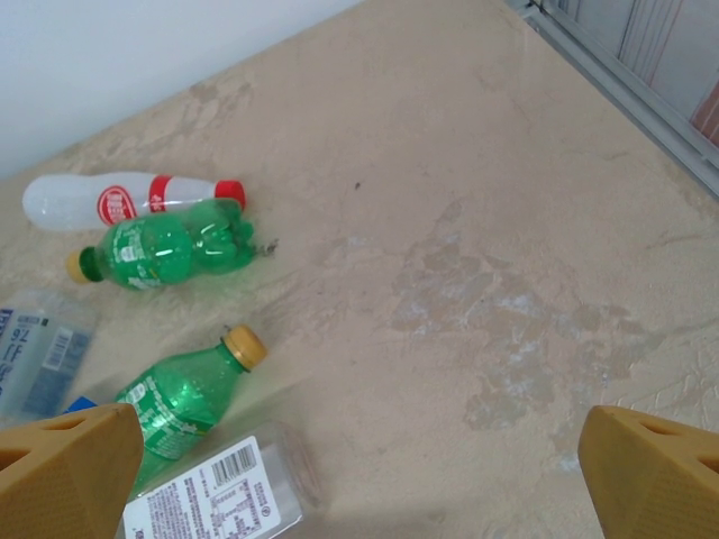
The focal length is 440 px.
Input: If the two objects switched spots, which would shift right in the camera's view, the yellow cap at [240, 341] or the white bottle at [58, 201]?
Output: the white bottle
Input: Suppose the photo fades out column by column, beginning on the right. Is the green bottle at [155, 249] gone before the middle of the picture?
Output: no
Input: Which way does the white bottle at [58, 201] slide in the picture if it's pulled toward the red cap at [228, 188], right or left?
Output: right
